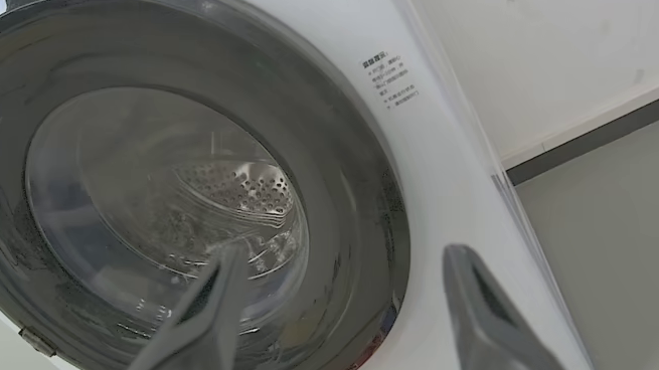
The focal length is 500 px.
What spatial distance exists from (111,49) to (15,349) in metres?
1.276

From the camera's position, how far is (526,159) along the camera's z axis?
107.5cm

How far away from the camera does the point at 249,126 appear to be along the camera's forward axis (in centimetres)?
43.3

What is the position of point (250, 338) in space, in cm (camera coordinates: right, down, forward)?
(-9.2, 17.6, 56.0)

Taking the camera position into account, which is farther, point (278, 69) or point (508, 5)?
point (508, 5)

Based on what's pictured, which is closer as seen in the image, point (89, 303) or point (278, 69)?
point (278, 69)

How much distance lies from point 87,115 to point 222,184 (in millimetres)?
144

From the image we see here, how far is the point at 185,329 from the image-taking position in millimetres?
85

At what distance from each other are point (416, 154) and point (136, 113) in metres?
0.263

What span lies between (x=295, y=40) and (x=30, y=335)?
47.7cm

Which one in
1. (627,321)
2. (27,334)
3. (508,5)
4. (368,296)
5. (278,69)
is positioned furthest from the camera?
(508,5)

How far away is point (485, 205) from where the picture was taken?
0.467m

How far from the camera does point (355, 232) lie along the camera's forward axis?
454mm

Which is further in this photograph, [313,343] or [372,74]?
[313,343]

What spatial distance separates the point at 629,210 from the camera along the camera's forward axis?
85.3 centimetres

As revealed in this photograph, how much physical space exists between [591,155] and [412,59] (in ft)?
2.598

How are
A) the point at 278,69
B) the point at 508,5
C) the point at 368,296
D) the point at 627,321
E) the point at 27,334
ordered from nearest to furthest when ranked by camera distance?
the point at 278,69
the point at 368,296
the point at 27,334
the point at 627,321
the point at 508,5

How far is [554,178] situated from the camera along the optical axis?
1.049 meters

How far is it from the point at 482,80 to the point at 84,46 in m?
0.796

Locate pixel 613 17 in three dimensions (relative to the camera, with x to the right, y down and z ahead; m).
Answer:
(0.522, -0.309, 0.930)

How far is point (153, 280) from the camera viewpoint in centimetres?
61.6

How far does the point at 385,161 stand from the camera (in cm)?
40.5

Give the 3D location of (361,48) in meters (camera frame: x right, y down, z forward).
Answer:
(0.026, -0.110, 0.412)
